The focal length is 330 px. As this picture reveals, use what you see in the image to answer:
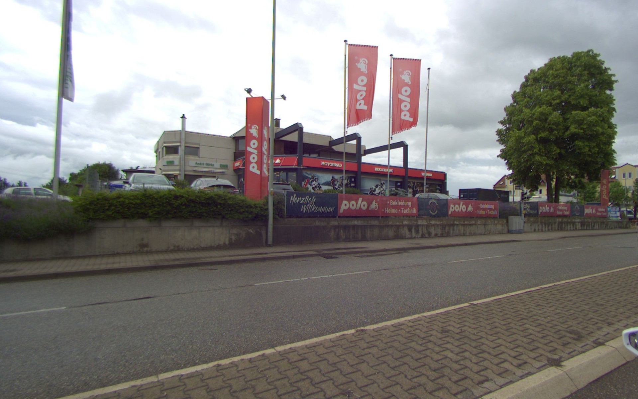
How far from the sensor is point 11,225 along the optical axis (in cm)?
856

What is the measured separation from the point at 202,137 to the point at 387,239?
1035 inches

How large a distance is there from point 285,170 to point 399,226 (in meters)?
18.2

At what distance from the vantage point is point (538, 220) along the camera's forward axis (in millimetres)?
23616

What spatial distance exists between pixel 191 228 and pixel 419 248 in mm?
8513

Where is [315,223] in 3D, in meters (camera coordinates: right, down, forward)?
(-0.24, 0.87, 13.63)

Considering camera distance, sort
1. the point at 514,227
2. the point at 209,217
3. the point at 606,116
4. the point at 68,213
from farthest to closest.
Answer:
the point at 606,116, the point at 514,227, the point at 209,217, the point at 68,213

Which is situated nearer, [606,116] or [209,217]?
[209,217]

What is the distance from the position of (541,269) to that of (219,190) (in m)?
9.78

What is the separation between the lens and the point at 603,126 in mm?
32382

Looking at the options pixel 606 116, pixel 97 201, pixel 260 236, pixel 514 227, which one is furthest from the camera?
pixel 606 116

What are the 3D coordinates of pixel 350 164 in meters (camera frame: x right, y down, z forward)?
(3.04, -3.86, 34.99)

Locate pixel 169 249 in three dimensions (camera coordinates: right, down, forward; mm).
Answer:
(-4915, 1490, 10557)

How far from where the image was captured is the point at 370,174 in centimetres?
3697

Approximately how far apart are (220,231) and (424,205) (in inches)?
426

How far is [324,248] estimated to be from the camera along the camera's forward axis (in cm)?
1387

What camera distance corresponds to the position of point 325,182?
33.8 metres

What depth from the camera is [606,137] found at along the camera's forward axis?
31.3 m

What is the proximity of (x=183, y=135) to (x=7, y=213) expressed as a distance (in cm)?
2632

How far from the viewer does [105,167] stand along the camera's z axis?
73.6 m

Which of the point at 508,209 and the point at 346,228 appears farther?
the point at 508,209

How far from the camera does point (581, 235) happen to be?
19.4 m

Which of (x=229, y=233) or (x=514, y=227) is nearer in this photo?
(x=229, y=233)
